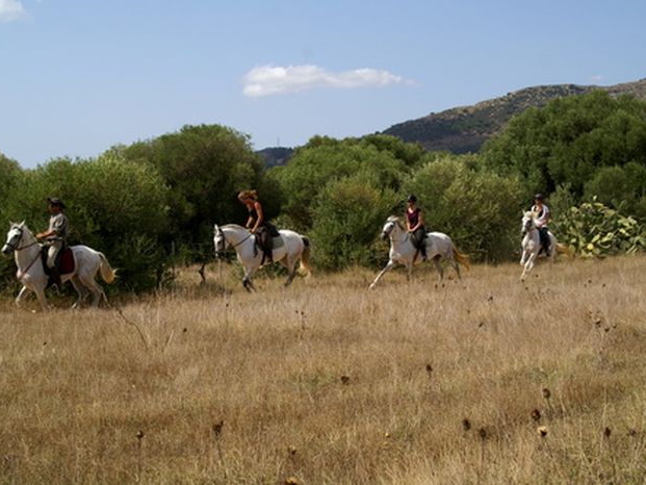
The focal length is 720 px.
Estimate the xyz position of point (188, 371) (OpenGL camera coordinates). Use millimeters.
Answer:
(-1510, -1445, -8048)

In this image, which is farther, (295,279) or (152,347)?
(295,279)

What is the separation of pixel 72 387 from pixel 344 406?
298 cm

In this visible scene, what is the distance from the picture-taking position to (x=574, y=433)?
17.0ft

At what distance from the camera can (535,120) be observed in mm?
37898

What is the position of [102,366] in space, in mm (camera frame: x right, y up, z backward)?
(-2633, -1484, -8541)

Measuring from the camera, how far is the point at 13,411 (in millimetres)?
6678

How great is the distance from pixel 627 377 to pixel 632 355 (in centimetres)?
116

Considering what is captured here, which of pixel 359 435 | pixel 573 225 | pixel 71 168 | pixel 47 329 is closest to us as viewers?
pixel 359 435

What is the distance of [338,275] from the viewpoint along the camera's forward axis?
2133 cm

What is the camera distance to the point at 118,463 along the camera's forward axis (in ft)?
17.6

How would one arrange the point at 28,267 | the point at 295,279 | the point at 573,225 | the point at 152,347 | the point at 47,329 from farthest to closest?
1. the point at 573,225
2. the point at 295,279
3. the point at 28,267
4. the point at 47,329
5. the point at 152,347

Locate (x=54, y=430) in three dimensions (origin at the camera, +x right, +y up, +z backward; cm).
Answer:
(-232, -162, -619)

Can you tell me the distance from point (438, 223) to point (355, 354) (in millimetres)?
16887

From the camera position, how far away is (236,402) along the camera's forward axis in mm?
6817

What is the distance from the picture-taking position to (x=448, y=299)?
13.3 meters

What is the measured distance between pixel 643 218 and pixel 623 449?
26499 mm

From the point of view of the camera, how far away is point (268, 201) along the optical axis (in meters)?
32.6

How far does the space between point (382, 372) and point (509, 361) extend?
1426 mm

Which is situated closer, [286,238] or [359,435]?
[359,435]

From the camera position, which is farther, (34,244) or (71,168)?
(71,168)

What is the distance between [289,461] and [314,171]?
29.4 m

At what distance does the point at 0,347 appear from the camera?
31.6 ft
